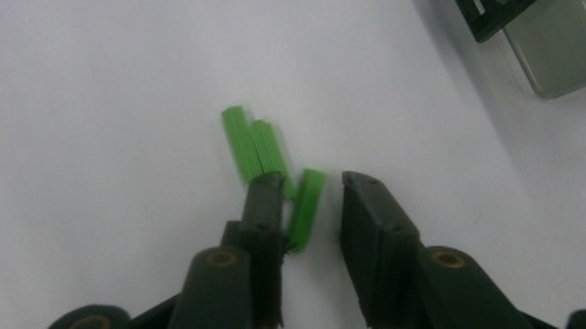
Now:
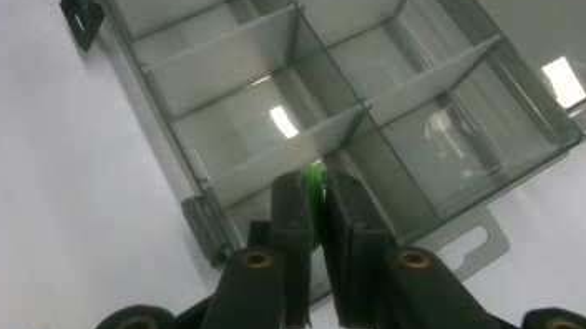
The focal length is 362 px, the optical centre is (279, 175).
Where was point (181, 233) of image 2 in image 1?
[414, 0]
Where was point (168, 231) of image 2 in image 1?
out of view
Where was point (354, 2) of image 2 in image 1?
out of view
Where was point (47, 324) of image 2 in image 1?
[248, 99]
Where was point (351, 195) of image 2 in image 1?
on the gripper
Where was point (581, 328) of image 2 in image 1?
on the gripper
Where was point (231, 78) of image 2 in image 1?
out of view
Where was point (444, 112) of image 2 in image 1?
out of view
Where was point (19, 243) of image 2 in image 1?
[207, 2]
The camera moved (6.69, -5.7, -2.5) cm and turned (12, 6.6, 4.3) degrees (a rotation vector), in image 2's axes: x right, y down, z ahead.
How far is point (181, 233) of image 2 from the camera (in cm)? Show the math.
In image 1: (414, 0)
Lens distortion: small
Without the rotation = (414, 0) rotated by (-12, -6.6, -4.3) degrees = (351, 83)
Parallax in x = 351 − 181 = 170 px
Pixels from centre = 351 − 279 = 72 px
Depth = (focal length × move right − pixels from centre × move ahead) / parallax = (362 × 6.69 − 72 × (-2.5)) / 170 = (2421.78 − (-180)) / 170 = 2601.78 / 170 = 15.3 cm
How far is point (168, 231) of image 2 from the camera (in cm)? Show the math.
In image 1: out of view, so can't triangulate
Estimated depth ≈ 15.2 cm
